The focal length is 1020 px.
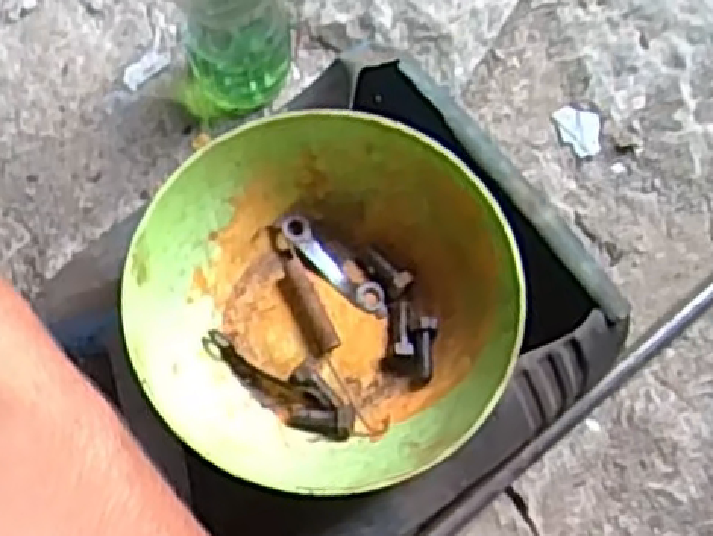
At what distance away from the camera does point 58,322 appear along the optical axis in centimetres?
57.7

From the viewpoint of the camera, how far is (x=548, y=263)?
546mm

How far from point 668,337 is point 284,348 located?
232 mm

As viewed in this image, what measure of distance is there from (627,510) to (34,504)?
437 mm

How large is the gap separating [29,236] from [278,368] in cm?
20.6

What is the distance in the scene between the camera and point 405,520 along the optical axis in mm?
539

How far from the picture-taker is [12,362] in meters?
0.232

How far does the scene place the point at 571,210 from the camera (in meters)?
0.646

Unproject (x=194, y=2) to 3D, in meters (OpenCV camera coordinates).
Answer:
(-0.089, -0.145, 0.560)

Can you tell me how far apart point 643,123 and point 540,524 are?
0.264 m

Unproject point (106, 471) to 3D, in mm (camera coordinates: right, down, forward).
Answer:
(-60, 49, 240)

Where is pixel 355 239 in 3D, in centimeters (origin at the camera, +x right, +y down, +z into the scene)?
(-0.1, -1.6, 58.0)

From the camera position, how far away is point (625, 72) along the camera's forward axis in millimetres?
671

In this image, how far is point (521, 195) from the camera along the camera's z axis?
1.826 ft

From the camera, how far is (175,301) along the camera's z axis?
21.37 inches

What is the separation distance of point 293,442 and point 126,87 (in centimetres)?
27.8

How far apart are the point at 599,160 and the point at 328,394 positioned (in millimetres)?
249

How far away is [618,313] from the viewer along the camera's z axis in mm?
533
